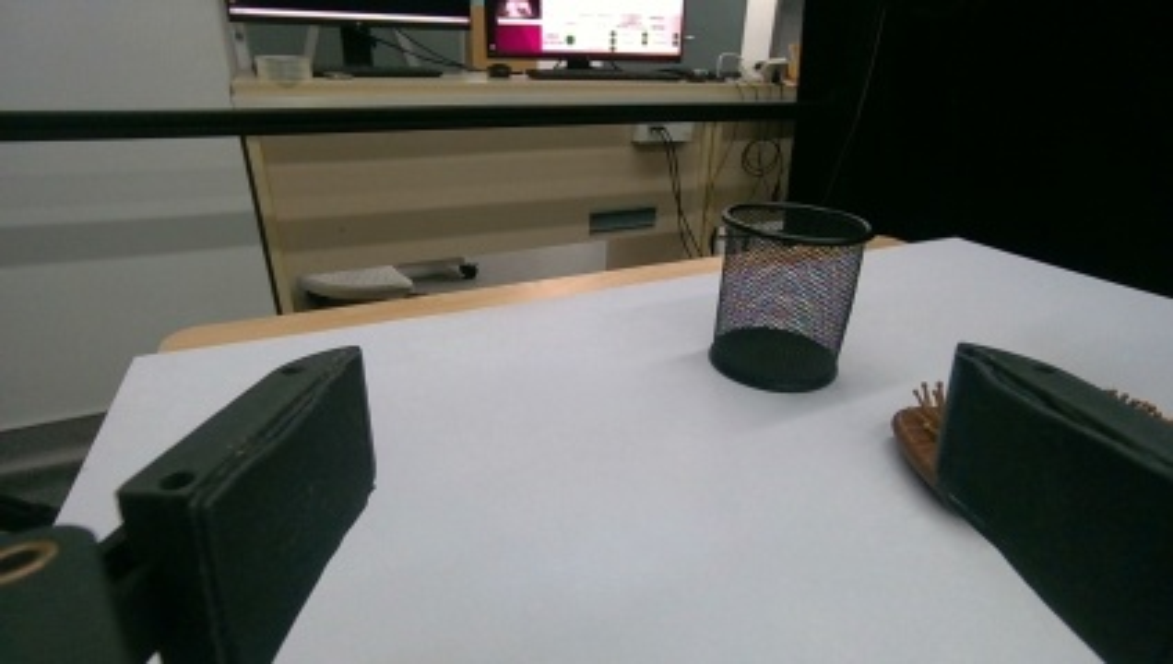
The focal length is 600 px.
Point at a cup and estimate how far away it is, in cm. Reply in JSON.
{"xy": [792, 261], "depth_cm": 33.6}
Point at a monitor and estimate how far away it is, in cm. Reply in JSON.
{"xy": [579, 34], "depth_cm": 174.1}
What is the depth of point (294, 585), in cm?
6.9
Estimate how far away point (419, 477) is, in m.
0.29
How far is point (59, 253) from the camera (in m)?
1.16
